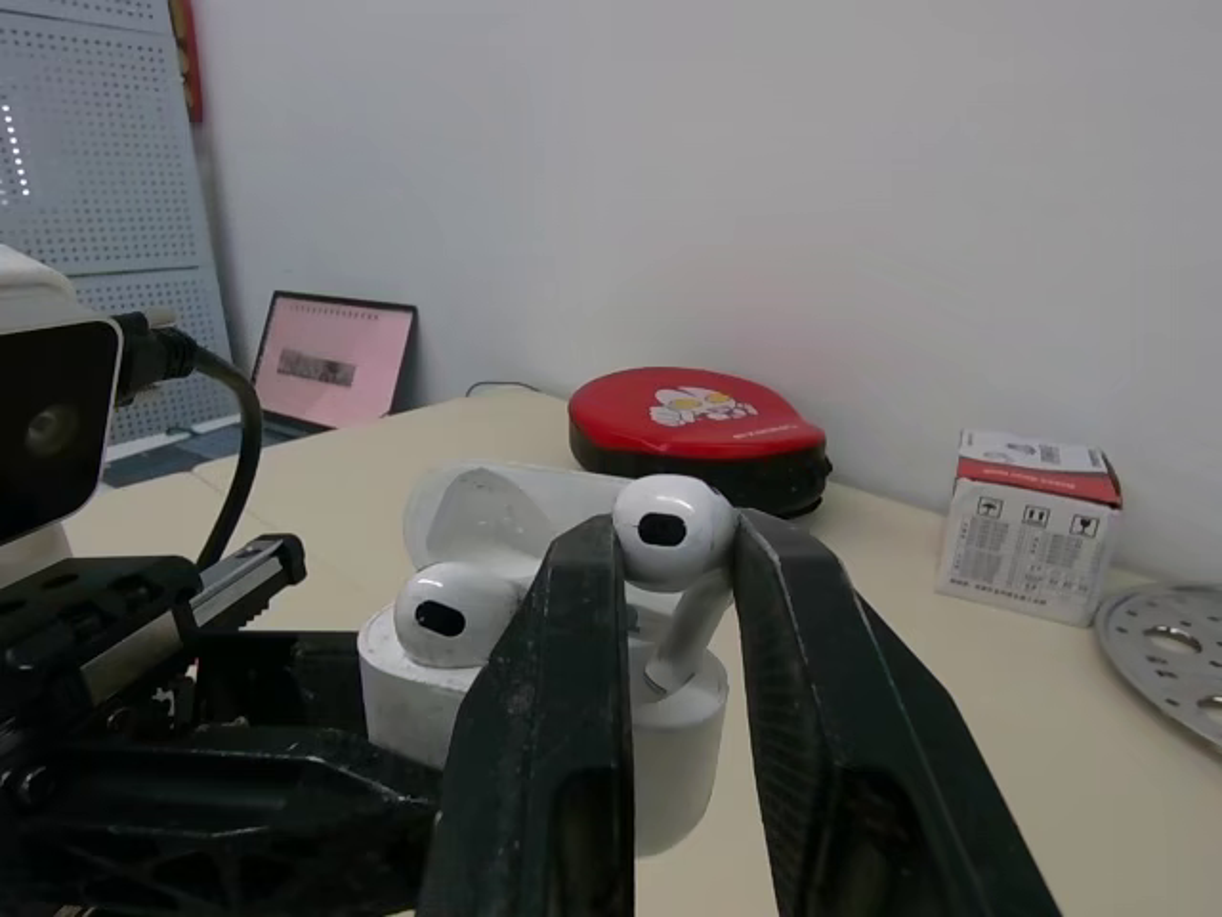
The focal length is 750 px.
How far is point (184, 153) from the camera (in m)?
1.160
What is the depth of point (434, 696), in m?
0.103
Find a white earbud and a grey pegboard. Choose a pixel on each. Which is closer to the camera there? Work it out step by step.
White earbud: pixel (455, 610), depth ≈ 10.6 cm
Grey pegboard: pixel (107, 201), depth ≈ 110.8 cm
Compare the depths: 10.6 < 110.8
Answer: white earbud
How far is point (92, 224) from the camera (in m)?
1.103
